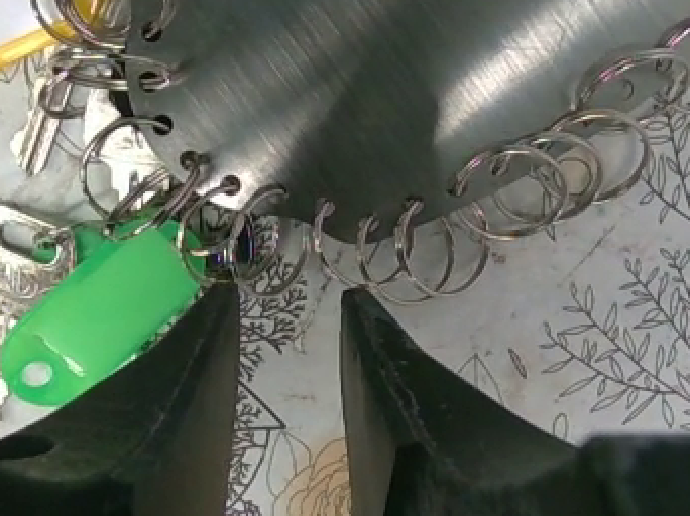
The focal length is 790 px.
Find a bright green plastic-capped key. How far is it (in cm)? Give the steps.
Pixel: (130, 285)
Opposite edges: (6, 384), (177, 228)
Apparent span = √((177 − 6)² + (384 − 228)²) = 231 px
Physical span ≈ 4.7 cm
Distance = focal length × physical span ÷ apparent span = 790 × 4.7 ÷ 231 = 16.1 cm
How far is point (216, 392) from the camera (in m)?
0.110
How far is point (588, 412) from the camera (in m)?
0.175
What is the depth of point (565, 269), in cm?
16.9
